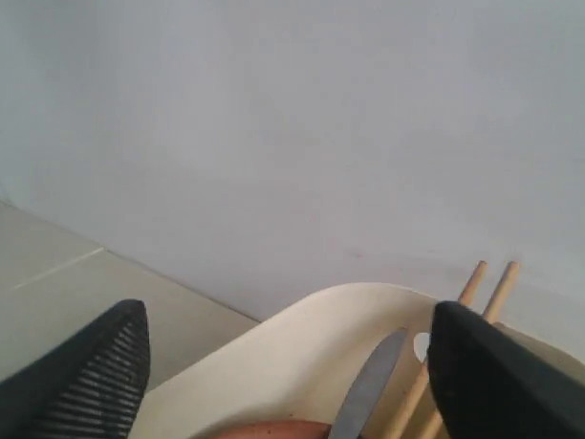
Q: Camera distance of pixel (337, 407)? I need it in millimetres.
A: about 323 mm
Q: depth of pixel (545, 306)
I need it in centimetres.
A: about 29 cm
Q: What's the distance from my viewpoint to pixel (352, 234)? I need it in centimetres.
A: about 38 cm
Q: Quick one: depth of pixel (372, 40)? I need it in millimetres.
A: about 280 mm
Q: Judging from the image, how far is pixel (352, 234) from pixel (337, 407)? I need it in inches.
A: about 5 in
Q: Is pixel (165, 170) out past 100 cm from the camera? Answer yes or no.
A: no
